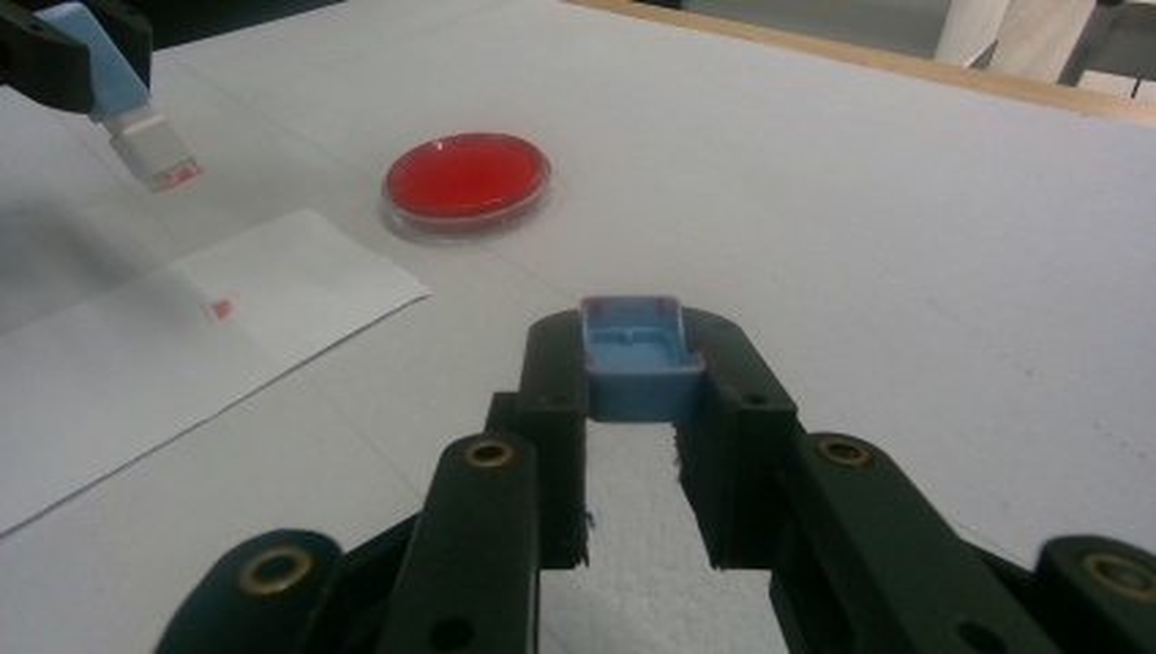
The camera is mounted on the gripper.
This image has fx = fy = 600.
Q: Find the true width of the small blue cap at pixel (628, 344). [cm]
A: 1.8 cm
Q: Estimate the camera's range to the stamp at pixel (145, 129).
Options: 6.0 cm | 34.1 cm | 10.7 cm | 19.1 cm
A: 19.1 cm
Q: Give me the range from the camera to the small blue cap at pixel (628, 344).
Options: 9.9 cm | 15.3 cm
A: 9.9 cm
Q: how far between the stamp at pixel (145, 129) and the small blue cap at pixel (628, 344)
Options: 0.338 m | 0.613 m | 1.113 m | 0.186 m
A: 0.186 m
